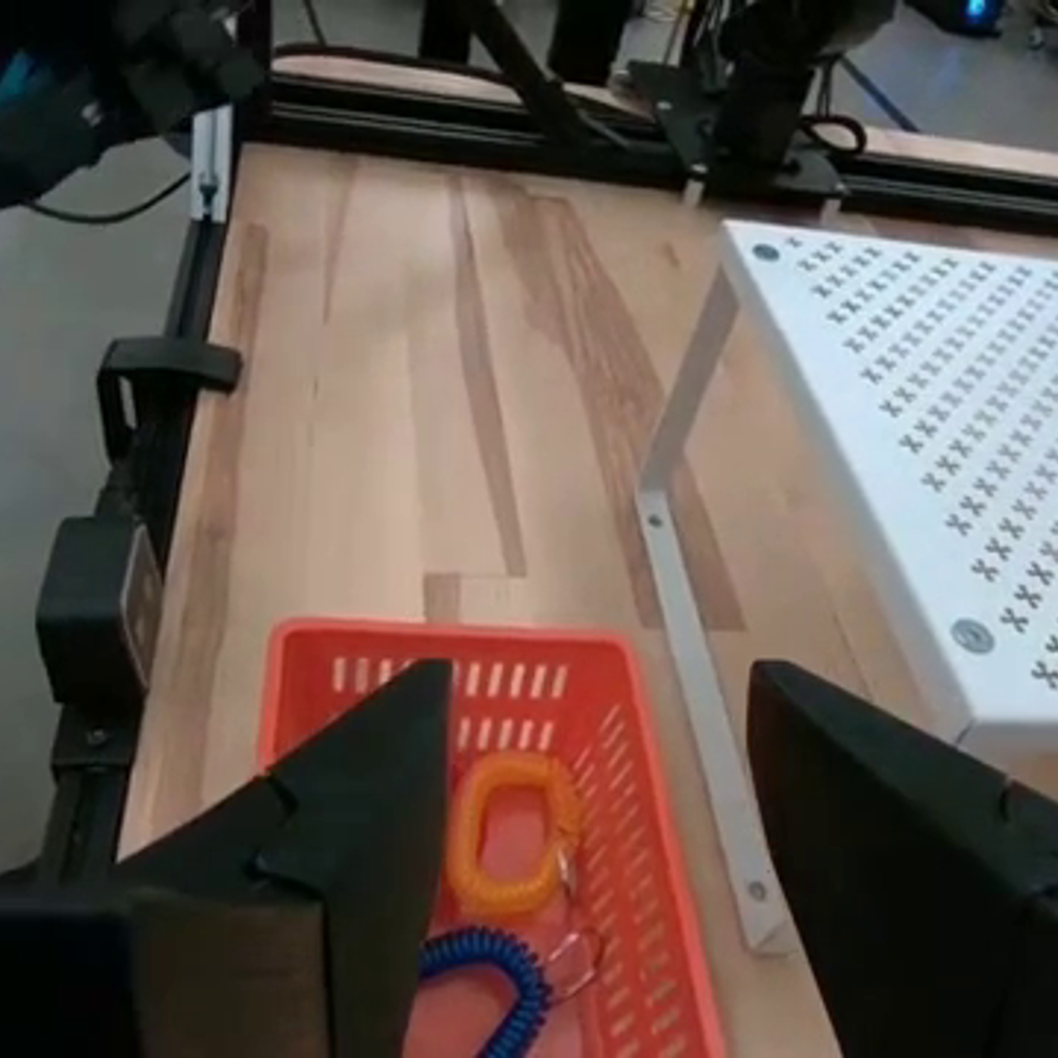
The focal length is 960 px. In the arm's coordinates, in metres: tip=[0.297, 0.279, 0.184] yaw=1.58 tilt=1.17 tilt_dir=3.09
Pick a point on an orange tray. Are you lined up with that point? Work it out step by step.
Orange tray: at (548, 686)
Going straight down, the gripper lands: below the picture
Error right in the picture ≈ 0.023 m
Error up in the picture ≈ 0.122 m
Picture right, in the arm's axes = (cos(yaw), sin(yaw)) = (cos(1.58), sin(1.58)) = (-0.009, 1.000)
Picture up, in the arm's axes = (-sin(yaw), cos(yaw)) = (-1.000, -0.009)
Move = error right × picture right + error up × picture up = 0.023 × (-0.009, 1.000) + 0.122 × (-1.000, -0.009) = (-0.122, 0.022) m
Target = tip + move = (0.297, 0.279) + (-0.122, 0.022) = (0.175, 0.301) m
Length of the move = √((-0.122)² + 0.022²) = 0.124 m
Lined up (within 0.02 m)? 0.124 ≥ 0.02, so no
